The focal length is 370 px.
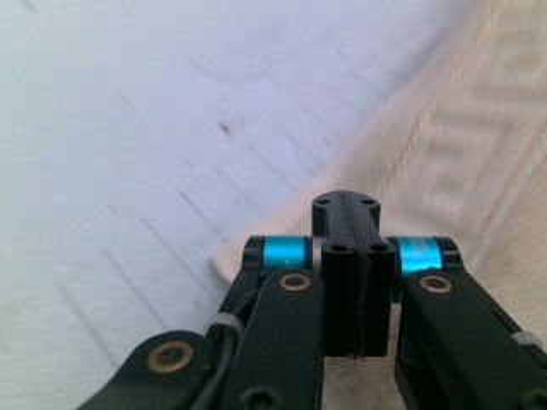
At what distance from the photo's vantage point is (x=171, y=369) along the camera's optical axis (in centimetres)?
5.7

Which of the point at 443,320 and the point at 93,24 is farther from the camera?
the point at 93,24

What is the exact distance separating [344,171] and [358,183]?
1.0 centimetres

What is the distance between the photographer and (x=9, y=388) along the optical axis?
136mm

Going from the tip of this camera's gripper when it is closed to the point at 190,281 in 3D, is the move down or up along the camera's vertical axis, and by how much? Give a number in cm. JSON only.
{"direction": "down", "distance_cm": 2.3}

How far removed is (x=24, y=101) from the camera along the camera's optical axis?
199 mm

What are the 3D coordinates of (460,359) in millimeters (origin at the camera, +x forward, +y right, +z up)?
(53, 28, -23)

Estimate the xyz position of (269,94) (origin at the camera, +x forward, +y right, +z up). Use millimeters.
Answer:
(202, -2, 60)

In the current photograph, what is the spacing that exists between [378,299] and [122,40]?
213mm

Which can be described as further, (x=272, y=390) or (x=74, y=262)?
(x=74, y=262)

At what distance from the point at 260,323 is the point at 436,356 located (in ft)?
0.098

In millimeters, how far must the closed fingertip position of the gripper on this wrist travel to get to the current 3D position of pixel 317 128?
92

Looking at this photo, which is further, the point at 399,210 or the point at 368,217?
the point at 399,210

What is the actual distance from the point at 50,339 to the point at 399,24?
0.250 m

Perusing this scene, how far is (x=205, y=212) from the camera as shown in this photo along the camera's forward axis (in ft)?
0.551

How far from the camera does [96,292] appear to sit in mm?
151

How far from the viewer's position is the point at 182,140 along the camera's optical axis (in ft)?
0.613

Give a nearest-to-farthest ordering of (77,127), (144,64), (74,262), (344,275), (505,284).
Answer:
(344,275), (505,284), (74,262), (77,127), (144,64)

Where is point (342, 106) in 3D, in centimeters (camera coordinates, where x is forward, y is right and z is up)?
(19.9, 3.8, 5.3)

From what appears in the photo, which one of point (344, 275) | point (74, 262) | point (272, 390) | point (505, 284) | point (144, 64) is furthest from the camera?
point (144, 64)

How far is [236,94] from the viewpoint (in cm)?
20.2

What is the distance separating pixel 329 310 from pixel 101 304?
0.103 meters

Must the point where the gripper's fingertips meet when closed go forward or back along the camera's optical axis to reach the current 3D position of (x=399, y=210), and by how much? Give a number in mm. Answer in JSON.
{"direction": "forward", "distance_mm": 48}

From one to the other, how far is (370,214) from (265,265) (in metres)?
0.033

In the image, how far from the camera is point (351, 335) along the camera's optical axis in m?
0.084

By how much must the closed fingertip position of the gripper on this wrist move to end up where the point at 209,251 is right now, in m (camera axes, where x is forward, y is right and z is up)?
(0.047, -0.046, -0.012)

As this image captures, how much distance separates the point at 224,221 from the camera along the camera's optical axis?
16.6cm
